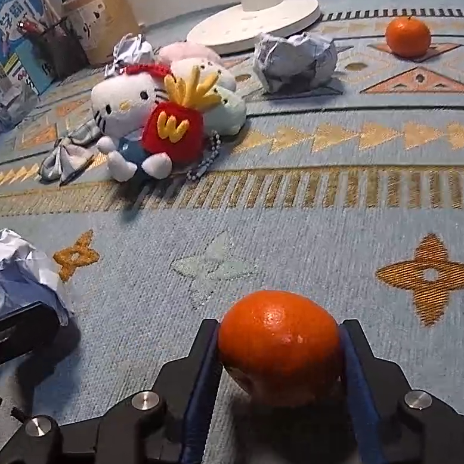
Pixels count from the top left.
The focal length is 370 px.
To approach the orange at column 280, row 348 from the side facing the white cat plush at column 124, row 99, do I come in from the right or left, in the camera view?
left
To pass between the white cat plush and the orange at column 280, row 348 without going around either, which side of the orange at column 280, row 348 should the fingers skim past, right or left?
left
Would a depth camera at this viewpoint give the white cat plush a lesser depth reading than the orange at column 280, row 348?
no
